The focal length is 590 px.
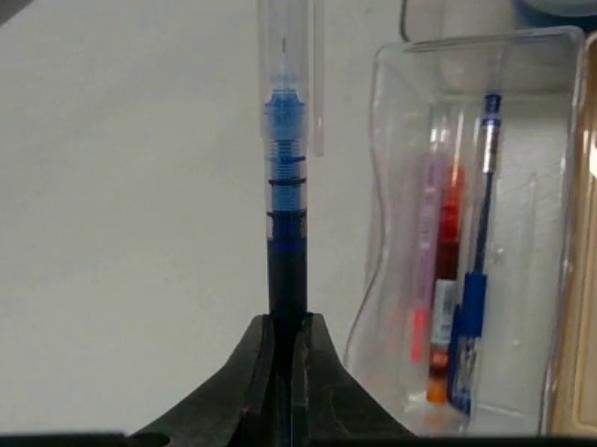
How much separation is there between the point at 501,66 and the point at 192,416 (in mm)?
210

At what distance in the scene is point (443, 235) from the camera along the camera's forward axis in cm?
27.9

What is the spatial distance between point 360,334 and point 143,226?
158 millimetres

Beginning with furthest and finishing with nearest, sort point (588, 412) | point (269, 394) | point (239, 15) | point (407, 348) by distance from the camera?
point (239, 15)
point (407, 348)
point (588, 412)
point (269, 394)

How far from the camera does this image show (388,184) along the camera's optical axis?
30.2 centimetres

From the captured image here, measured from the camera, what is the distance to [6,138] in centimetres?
43.7

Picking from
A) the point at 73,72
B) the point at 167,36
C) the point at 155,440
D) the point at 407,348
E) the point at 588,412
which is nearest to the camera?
the point at 155,440

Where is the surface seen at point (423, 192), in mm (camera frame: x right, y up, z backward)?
(62, 15, -291)

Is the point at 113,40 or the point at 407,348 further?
the point at 113,40

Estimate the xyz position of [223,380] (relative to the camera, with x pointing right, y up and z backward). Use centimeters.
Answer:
(-1.3, -2.7, -9.8)

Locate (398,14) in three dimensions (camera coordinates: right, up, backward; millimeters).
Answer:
(53, 110, -312)

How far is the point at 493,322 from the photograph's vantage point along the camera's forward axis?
269 mm

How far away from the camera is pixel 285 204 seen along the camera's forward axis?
130 millimetres

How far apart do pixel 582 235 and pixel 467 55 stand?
95 mm

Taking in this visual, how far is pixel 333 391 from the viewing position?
0.302 feet

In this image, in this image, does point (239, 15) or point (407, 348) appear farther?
point (239, 15)

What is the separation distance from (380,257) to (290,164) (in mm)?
179

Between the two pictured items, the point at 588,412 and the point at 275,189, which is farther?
the point at 588,412

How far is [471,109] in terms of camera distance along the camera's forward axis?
28.1 centimetres

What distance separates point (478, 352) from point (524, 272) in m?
0.043

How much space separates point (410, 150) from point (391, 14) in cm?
7.5

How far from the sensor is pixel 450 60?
9.60 inches

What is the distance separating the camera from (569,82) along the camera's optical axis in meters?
0.247
